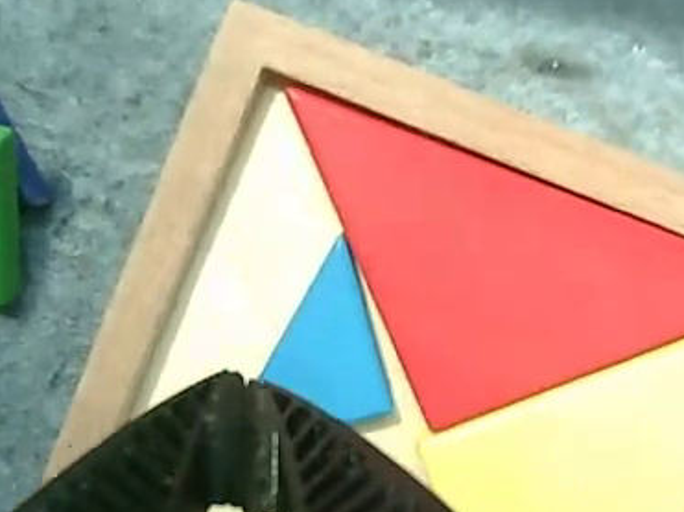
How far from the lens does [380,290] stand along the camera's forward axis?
0.492 feet

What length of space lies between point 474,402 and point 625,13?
7.5 cm

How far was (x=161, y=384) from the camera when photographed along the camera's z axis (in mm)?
161

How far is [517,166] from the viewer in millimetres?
147

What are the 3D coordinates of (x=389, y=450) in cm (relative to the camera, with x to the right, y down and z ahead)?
(0.9, 3.6, 15.6)

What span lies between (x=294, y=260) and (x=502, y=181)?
0.041 m

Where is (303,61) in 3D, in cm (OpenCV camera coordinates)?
(-0.7, -3.5, 14.7)

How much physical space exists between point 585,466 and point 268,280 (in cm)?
6.6

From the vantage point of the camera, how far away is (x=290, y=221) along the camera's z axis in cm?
15.6

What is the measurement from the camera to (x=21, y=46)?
0.158 meters

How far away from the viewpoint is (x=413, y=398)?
155mm

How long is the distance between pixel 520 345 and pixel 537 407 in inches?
0.46

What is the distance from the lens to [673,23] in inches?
5.99

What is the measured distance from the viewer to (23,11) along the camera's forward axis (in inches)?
6.21

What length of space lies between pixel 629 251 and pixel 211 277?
7.6cm

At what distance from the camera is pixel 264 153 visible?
154 millimetres

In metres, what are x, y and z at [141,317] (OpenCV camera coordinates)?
(-0.038, 0.012, 0.154)

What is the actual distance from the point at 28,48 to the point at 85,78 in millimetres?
13
